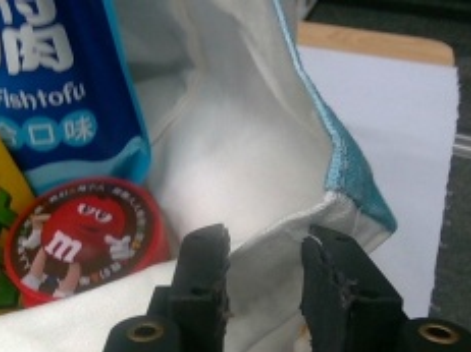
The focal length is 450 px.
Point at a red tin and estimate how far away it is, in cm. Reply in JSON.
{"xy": [80, 245], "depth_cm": 17.4}
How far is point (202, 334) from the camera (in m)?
0.077
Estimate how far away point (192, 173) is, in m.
0.200
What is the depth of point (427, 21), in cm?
156.4
